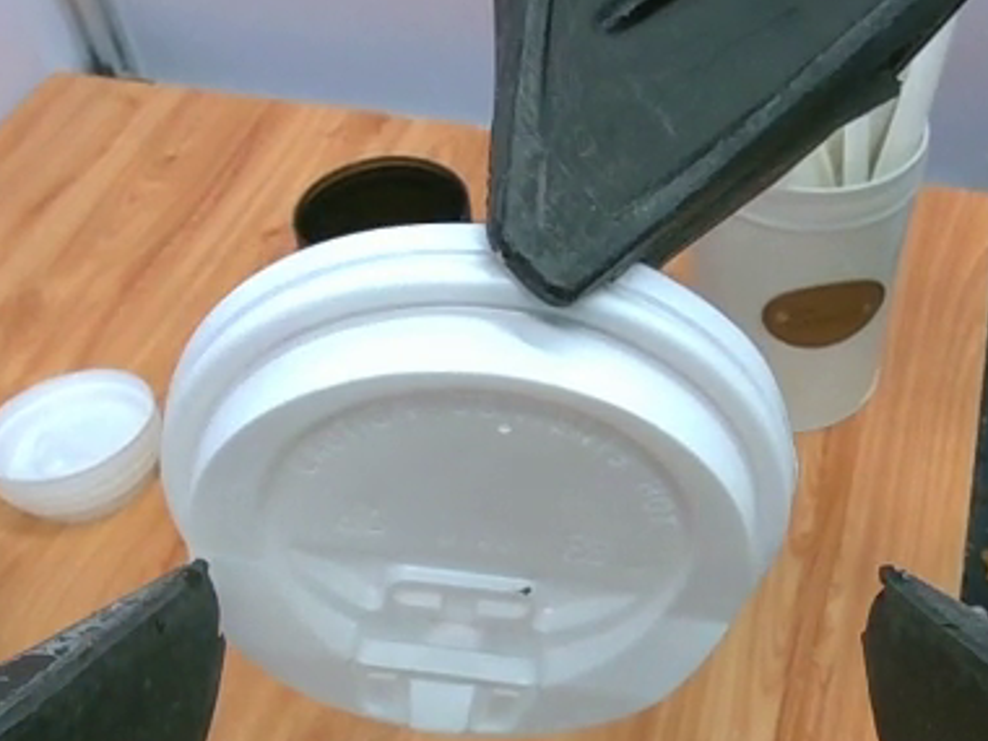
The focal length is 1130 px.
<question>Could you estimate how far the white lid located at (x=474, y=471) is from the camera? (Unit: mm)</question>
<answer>Roughly 134 mm.</answer>
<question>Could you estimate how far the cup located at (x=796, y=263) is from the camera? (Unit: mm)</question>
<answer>Roughly 504 mm.</answer>
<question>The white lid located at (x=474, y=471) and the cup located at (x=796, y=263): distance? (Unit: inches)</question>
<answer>Around 15.7 in.</answer>
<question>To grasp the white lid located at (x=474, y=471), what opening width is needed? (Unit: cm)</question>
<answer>Something like 7.8 cm.</answer>
